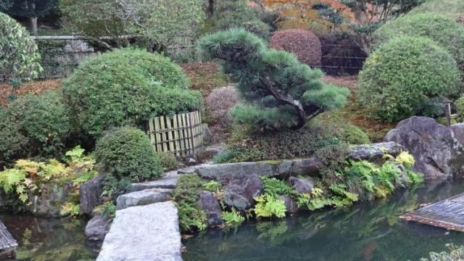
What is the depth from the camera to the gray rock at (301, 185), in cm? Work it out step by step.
Edges: (290, 183), (314, 184)
Physical span parallel to the image plane: about 34.5 cm
Span in pixels = sqrt((314 - 290)^2 + (184 - 183)^2) = 24 px
Focal length: about 540 px
Depth = focal length * physical span / span in pixels = 540 * 34.5 / 24 = 776.2 cm
